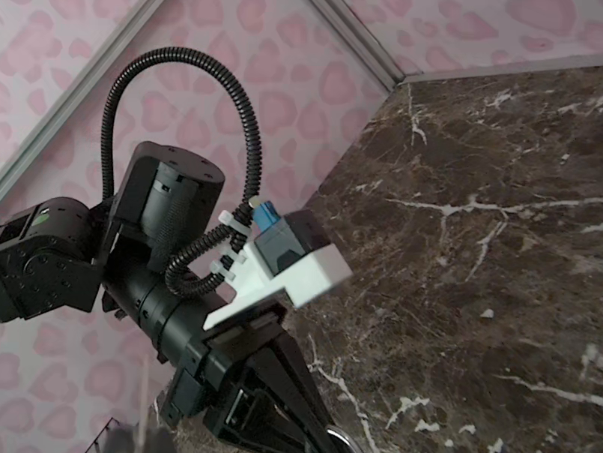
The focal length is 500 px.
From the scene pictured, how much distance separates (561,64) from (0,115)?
0.728 metres

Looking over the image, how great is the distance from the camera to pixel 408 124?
0.813 metres

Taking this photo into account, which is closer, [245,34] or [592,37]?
[592,37]

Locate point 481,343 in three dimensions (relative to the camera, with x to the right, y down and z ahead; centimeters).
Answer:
(14.4, 9.2, 52.9)

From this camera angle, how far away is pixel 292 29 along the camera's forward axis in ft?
2.853

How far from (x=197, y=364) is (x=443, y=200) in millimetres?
436

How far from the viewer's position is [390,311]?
0.614m

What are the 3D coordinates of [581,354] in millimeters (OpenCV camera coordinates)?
(194, 85, 474)

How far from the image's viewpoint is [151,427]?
2.532 feet

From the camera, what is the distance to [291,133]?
2.967 ft

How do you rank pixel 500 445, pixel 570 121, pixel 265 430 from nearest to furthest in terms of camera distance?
pixel 265 430 < pixel 500 445 < pixel 570 121

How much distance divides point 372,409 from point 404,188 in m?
0.281

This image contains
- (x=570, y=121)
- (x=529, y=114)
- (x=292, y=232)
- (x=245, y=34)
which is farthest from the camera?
(x=245, y=34)

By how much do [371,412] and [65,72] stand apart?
22.91 inches

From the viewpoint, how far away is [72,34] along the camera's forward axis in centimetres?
69.2

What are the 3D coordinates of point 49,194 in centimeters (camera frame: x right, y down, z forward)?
(-38.9, -4.2, 72.2)

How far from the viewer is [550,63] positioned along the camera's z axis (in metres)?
0.700

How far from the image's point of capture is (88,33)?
704 millimetres

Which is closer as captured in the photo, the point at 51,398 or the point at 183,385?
the point at 183,385

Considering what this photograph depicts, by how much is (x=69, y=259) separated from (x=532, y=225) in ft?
1.439

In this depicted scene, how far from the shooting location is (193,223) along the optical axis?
1.165 feet

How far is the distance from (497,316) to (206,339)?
307mm

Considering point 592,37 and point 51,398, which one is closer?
point 592,37
